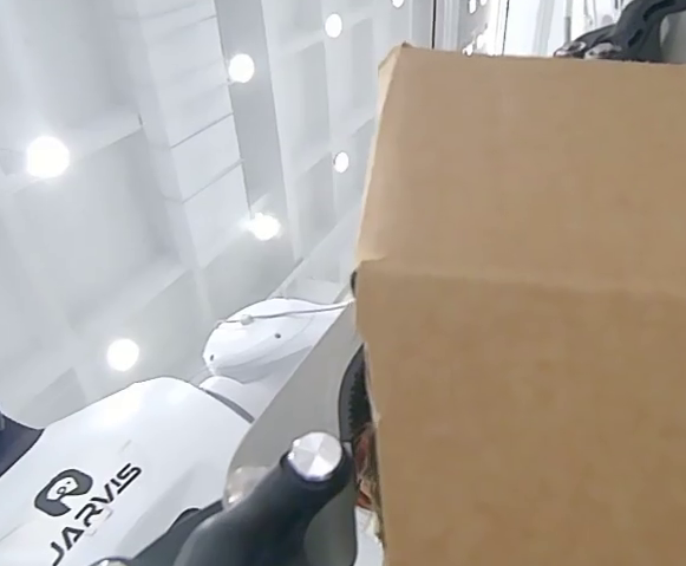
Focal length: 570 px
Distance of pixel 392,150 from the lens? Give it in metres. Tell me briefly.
By my estimate, pixel 392,150 is 0.08 meters from the camera.
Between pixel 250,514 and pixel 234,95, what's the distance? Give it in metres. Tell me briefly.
The estimated distance from pixel 234,95 to pixel 250,514 is 5.27 meters.
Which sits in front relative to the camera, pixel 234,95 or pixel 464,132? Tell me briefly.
Depth-wise, of pixel 234,95 and pixel 464,132, the nearer is pixel 464,132.
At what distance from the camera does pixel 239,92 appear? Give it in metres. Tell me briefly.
The depth at pixel 239,92 is 4.97 meters.
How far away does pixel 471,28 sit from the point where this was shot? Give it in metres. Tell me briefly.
The distance between the lens and pixel 471,28 is 6.60 meters.
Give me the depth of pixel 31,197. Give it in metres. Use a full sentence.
From where the picture was taken, pixel 31,197 is about 3.82 meters away.
